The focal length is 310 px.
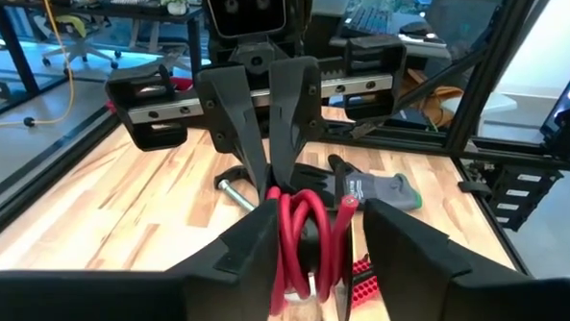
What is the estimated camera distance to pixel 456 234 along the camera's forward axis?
48.1cm

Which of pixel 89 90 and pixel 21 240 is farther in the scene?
pixel 89 90

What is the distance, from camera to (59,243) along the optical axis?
41.7cm

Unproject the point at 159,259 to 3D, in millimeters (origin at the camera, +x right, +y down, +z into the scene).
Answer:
(-165, 130, 408)

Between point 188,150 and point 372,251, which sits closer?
point 372,251

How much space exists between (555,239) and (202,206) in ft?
6.008

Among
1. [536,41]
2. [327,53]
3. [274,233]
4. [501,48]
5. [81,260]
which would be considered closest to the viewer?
[274,233]

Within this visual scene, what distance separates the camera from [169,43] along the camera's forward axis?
271.7 cm

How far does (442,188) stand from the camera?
57.3 centimetres

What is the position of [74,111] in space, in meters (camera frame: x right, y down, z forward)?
(-1.630, -0.384, 2.399)

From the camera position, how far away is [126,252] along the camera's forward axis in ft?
1.358

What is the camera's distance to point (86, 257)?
0.402m

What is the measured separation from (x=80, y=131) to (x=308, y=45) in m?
1.896

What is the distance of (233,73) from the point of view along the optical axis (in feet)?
0.574

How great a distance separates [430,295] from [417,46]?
3.278 feet

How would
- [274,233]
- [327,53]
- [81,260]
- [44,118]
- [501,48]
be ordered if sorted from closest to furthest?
[274,233], [81,260], [501,48], [327,53], [44,118]

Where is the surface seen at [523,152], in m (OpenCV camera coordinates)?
(0.526, -0.018, 0.675)

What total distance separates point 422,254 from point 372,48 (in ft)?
0.510

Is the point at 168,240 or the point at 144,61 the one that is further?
the point at 144,61

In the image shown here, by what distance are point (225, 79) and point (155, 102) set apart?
0.187ft

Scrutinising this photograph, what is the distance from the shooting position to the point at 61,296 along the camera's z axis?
0.116ft

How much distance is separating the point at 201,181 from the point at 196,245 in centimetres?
14.1

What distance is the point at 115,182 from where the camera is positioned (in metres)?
0.524
